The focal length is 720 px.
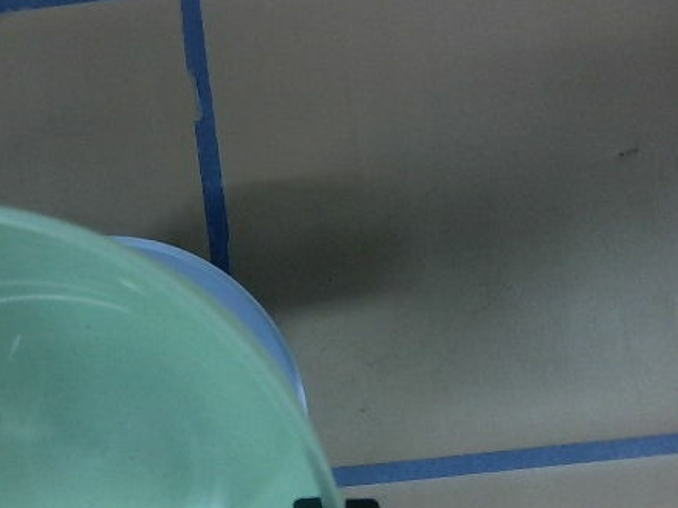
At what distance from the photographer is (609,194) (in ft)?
1.141

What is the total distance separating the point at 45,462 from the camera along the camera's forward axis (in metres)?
0.191

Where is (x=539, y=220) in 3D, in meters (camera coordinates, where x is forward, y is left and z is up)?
(0.346, -0.093, 0.015)

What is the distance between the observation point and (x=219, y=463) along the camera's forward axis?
0.188m

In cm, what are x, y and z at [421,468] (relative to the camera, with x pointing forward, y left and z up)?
(34.5, -4.0, -10.3)

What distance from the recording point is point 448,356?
0.345 metres

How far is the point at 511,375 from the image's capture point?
347 mm

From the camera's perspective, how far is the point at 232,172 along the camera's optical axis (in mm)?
337

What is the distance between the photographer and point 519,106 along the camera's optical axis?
345mm

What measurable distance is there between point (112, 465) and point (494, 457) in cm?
21.1

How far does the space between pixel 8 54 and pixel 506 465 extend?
0.306 m

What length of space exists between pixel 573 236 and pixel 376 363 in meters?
0.110

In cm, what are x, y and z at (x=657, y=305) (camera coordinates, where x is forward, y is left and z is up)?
(35.0, -14.9, -2.5)

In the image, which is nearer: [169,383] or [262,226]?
[169,383]

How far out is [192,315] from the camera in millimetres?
178

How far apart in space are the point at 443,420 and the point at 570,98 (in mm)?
162

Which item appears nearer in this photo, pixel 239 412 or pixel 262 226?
pixel 239 412

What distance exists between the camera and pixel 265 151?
13.30 inches

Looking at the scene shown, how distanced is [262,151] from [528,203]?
127 millimetres

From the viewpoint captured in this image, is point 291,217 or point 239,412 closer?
point 239,412

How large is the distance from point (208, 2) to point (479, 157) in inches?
5.71
